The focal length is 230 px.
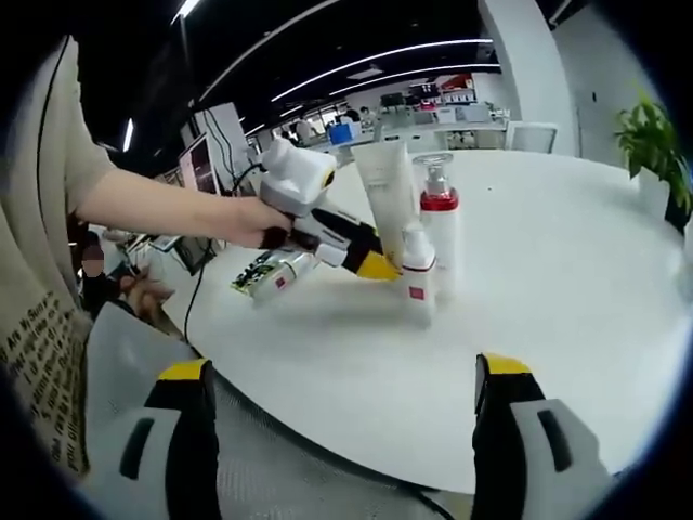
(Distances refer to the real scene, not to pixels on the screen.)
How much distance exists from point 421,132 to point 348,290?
2309 millimetres

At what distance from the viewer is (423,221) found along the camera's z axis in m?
0.21

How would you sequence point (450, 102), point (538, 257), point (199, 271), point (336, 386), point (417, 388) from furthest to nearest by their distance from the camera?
point (450, 102) → point (199, 271) → point (538, 257) → point (336, 386) → point (417, 388)

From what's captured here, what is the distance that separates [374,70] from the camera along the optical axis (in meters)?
3.78

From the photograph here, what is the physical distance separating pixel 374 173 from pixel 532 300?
0.24m

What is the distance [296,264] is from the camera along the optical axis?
40.6cm

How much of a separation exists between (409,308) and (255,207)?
20.4 centimetres

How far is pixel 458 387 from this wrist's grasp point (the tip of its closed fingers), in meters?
0.12

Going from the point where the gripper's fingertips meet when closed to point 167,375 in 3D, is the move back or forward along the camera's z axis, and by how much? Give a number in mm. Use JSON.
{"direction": "back", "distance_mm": 58}

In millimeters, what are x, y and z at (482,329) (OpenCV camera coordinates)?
(150, 76, 206)

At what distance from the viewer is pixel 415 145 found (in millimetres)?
2095

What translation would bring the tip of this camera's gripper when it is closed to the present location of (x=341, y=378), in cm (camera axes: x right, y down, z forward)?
(-1.4, 6.8, 8.8)

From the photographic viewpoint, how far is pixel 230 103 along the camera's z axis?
3511 mm

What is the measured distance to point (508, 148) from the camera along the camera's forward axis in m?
0.80

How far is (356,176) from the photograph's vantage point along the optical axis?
0.91 meters

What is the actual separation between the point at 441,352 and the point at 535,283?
0.17 m

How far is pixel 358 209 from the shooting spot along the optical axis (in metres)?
0.58

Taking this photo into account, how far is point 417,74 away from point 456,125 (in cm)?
289.2

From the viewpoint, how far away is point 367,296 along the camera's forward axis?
0.31 meters

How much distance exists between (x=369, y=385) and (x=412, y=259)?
12.9 cm

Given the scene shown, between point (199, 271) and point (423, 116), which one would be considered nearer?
point (199, 271)

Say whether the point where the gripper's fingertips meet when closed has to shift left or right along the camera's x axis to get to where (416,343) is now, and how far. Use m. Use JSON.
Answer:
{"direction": "right", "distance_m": 0.066}

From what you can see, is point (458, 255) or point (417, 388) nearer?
point (417, 388)

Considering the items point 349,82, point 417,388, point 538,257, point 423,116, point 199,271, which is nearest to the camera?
point 417,388

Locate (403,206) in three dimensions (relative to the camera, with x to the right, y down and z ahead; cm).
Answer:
(6.1, -5.5, 22.5)

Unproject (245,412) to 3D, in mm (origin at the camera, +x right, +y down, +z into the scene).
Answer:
(-116, 180, 207)

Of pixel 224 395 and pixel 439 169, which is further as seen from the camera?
pixel 224 395
